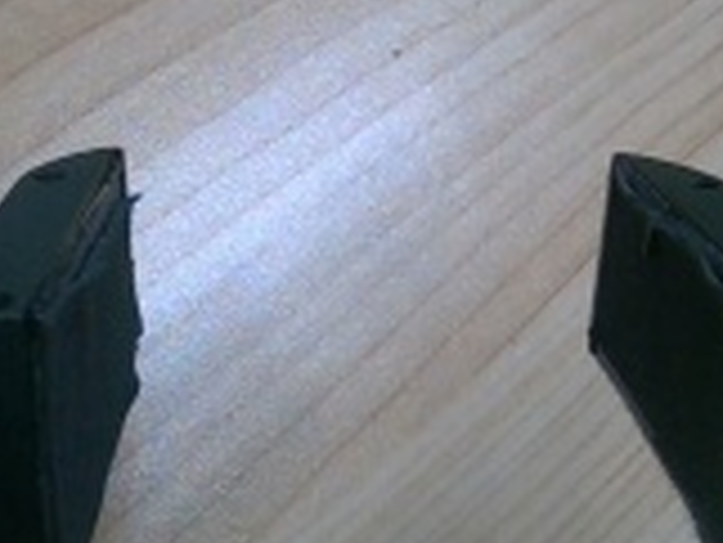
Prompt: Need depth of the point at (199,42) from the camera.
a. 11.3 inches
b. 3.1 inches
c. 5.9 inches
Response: c.

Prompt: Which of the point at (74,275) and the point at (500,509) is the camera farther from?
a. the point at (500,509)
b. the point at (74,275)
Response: a.

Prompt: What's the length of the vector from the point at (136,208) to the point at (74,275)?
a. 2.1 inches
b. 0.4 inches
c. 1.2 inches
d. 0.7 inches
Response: a.

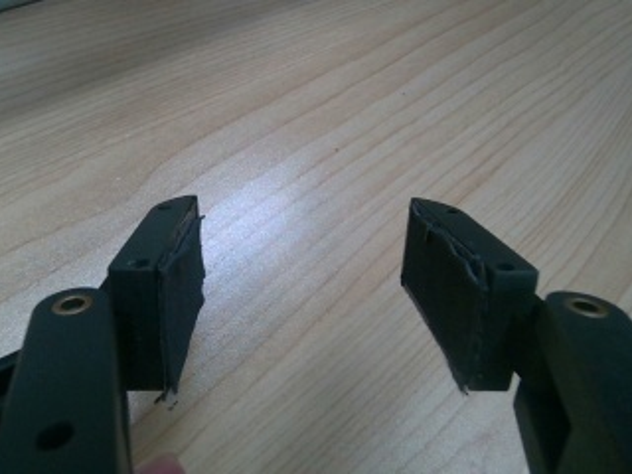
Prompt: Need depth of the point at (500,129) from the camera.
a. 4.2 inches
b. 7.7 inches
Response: b.

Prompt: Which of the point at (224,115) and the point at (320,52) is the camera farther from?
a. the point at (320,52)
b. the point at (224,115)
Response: a.

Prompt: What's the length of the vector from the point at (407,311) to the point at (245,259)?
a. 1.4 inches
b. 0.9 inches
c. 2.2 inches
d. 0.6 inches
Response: c.

